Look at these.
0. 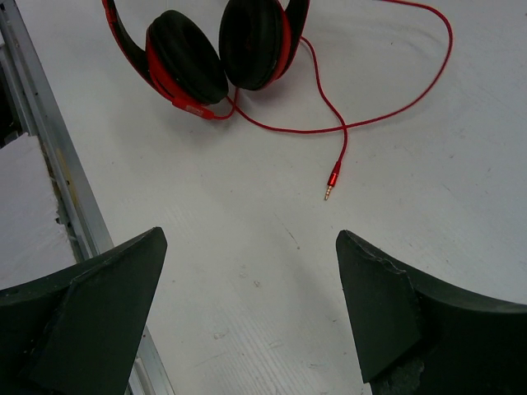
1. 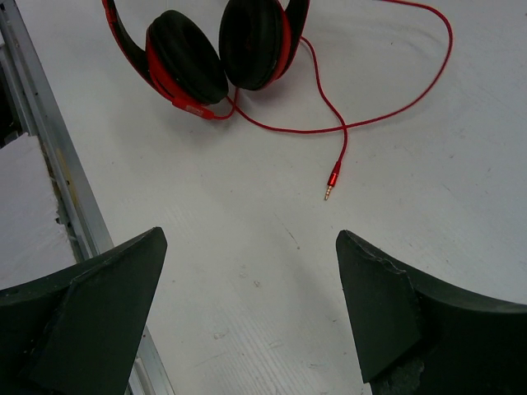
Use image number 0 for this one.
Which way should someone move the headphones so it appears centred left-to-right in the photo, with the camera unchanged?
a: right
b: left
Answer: a
